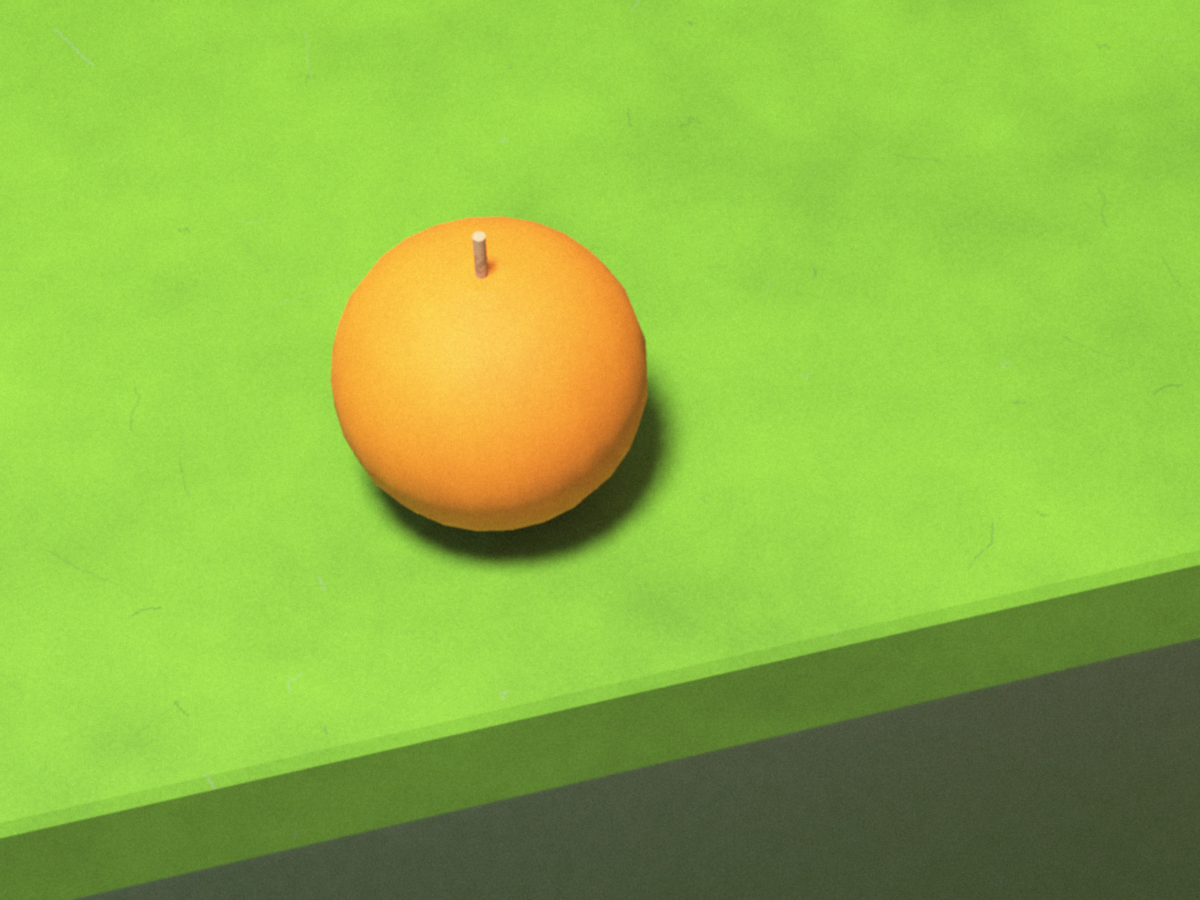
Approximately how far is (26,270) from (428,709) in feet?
0.478

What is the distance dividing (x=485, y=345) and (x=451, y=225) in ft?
0.108

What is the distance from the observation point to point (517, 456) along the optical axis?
528 mm

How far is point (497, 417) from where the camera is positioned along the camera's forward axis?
524 mm

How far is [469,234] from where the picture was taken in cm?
54.0

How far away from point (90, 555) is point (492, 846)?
2.306 ft

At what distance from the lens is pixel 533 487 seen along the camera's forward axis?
534 millimetres

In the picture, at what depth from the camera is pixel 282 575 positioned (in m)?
0.558

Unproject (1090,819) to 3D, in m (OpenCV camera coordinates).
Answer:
(0.214, 0.161, 1.248)

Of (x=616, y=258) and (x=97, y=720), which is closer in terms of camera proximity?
(x=97, y=720)

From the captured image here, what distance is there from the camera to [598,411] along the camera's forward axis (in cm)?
53.2

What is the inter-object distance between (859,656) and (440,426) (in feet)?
0.310

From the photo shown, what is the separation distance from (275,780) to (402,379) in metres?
0.079

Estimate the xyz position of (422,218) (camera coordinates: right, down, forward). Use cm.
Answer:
(-3.8, -5.0, 61.9)

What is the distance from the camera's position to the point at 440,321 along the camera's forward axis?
52.6 cm

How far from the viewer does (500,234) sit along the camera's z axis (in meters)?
0.539

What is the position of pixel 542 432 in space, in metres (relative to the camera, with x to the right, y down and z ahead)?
(-0.011, -0.003, 0.527)

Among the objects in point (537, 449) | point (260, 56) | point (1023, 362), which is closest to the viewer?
point (537, 449)

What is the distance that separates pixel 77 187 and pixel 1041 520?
0.223m

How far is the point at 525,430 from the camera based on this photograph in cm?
52.6

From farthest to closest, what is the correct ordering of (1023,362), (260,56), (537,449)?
(260,56) > (1023,362) > (537,449)

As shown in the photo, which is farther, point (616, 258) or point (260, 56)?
point (260, 56)

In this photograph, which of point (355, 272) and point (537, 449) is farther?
point (355, 272)
